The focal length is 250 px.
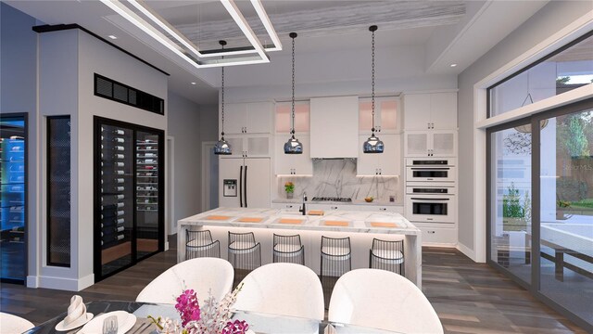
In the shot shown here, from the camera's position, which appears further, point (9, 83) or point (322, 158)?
point (322, 158)

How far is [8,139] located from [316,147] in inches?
191

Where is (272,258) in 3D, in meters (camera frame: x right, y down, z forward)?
(-0.33, 1.29, 3.53)

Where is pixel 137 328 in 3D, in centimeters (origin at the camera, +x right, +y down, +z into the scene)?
(-84, 86, 132)

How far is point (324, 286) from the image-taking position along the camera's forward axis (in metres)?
3.31

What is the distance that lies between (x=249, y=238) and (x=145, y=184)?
2411mm

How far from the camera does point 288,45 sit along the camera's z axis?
15.8 ft

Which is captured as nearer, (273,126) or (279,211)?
(279,211)

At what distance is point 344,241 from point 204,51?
2.57 metres

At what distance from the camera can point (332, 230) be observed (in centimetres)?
293

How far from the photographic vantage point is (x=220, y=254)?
3.66m

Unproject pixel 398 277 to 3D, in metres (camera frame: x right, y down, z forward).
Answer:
(0.67, 0.73, 1.64)

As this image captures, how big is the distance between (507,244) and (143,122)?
6.09 metres

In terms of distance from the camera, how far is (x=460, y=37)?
3.47 metres

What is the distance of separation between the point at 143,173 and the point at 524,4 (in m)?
5.77

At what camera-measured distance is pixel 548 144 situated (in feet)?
9.62

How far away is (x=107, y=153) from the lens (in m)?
3.69

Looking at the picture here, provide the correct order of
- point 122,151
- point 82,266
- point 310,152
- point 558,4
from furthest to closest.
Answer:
point 310,152, point 122,151, point 82,266, point 558,4

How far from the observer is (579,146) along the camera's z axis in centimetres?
256

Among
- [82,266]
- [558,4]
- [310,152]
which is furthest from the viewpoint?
[310,152]

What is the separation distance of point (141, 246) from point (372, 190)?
181 inches

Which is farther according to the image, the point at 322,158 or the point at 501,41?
the point at 322,158

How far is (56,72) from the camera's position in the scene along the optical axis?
10.7 feet
